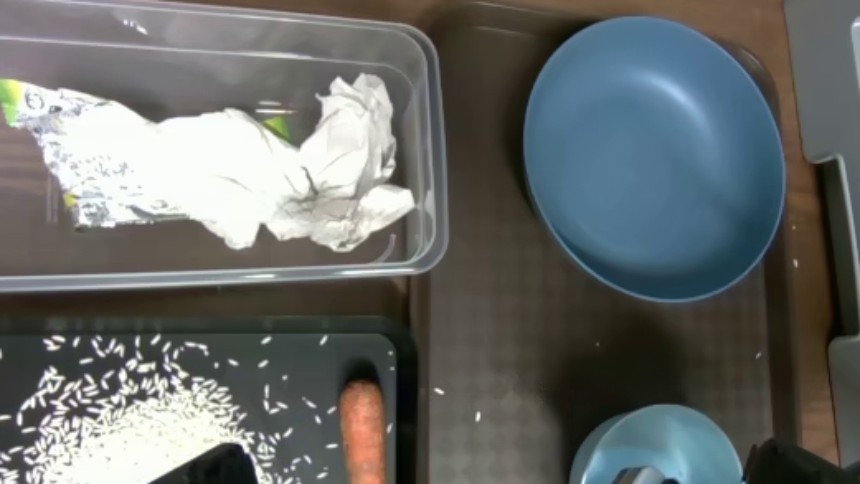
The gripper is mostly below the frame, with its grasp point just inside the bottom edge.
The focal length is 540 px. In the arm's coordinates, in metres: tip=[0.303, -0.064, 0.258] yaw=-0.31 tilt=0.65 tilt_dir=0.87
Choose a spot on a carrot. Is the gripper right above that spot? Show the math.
Carrot: pixel (359, 402)
Spot straight below the gripper: (382, 388)
Offset right in the picture ≈ -0.013 m
Offset up in the picture ≈ -0.007 m
Picture right, in the arm's axes = (cos(yaw), sin(yaw)) = (cos(-0.31), sin(-0.31)) = (0.952, -0.305)
Picture up, in the arm's axes = (-sin(yaw), cos(yaw)) = (0.305, 0.952)
Move = offset right × picture right + offset up × picture up = -0.013 × (0.952, -0.305) + (-0.007) × (0.305, 0.952) = (-0.015, -0.003) m
Goal = tip + move = (0.303, -0.064) + (-0.015, -0.003) = (0.288, -0.067) m
Length of the move = √((-0.015)² + (-0.003)²) = 0.015 m
Lined up (within 0.02 m)? 0.015 < 0.02, so yes
